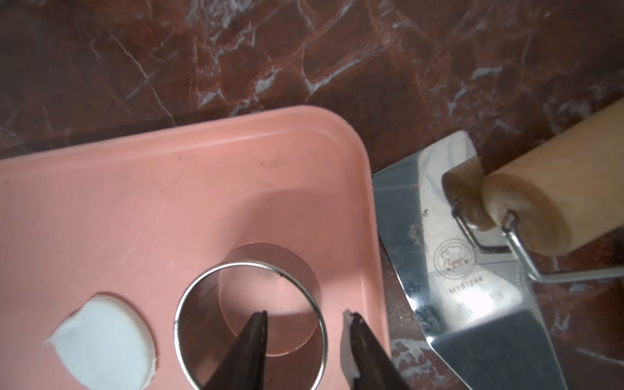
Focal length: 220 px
sideways + vertical offset from gripper axis to the wooden rolling pin at (560, 186)
Measure in centimeters.
Move 9.6 centimetres right and 5.4 centimetres up to align with the wooden rolling pin at (560, 186).
How far does the hand have to reach forward to get level with the wooden rolling pin at (560, 186)? Measure in centimeters.
1.4 centimetres forward.
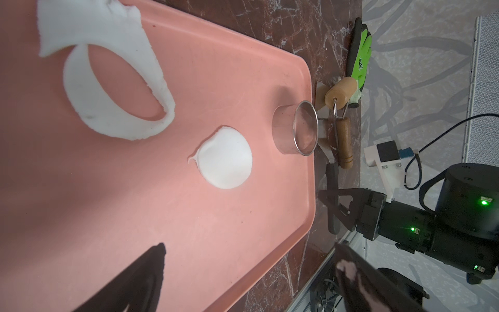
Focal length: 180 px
sideways + vertical offset from gripper axis to the round white dumpling wrapper
Measure in centimeters.
Move 2.6 centimetres left and 0.4 centimetres up to align with the round white dumpling wrapper.
How far does the hand have to reach forward to get level with the round white dumpling wrapper? Measure in centimeters.
9.9 centimetres forward.
